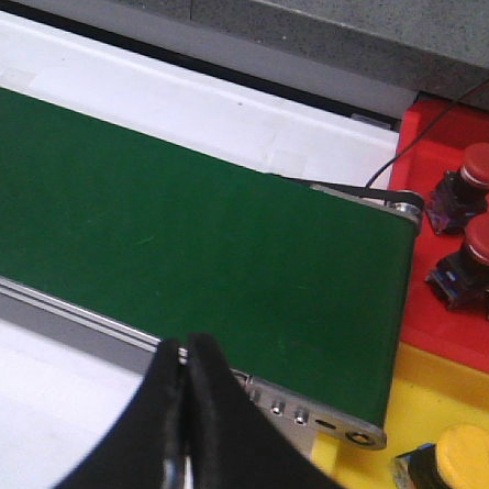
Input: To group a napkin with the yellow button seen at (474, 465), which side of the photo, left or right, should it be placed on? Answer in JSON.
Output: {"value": "right"}
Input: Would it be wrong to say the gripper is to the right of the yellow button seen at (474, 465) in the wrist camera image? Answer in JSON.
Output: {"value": "yes"}
